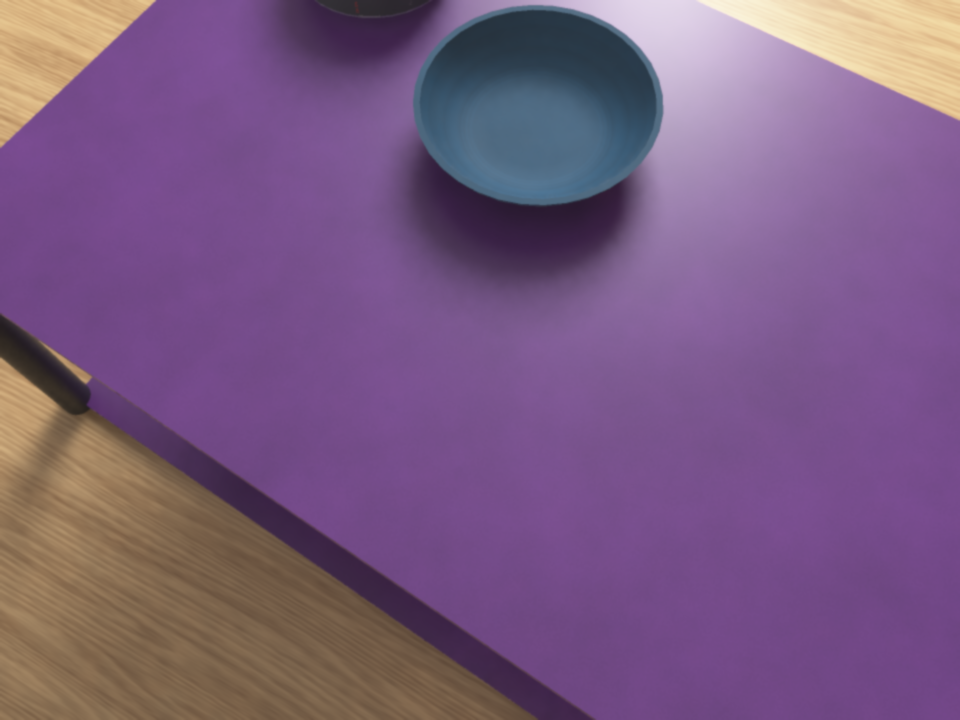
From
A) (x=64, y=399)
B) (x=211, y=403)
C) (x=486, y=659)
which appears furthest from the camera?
(x=64, y=399)

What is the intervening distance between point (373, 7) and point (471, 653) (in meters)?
0.34

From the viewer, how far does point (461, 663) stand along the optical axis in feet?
1.64

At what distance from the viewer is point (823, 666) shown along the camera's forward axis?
0.32 metres

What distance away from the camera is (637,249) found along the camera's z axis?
393 mm

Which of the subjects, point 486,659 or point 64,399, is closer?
point 486,659

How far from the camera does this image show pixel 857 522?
343 mm

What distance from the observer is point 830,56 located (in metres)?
0.68

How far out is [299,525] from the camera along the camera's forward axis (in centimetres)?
53.1

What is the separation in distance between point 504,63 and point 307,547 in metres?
0.29

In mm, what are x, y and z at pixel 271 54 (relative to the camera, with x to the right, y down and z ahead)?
(-101, -148, 440)

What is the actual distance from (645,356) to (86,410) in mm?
371

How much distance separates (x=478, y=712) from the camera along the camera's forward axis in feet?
1.62

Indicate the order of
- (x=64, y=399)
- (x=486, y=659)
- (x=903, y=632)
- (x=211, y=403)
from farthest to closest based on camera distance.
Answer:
(x=64, y=399)
(x=486, y=659)
(x=211, y=403)
(x=903, y=632)

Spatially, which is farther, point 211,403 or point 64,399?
point 64,399

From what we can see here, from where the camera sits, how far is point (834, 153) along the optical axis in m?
0.41

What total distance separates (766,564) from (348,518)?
158 millimetres

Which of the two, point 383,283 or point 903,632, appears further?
point 383,283

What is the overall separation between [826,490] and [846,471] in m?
0.01

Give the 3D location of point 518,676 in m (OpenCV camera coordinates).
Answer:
(0.021, 0.173, 0.496)

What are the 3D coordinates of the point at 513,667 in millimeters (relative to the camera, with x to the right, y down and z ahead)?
(18, 169, 498)

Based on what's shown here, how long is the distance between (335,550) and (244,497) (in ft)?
0.21

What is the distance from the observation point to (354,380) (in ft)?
1.21
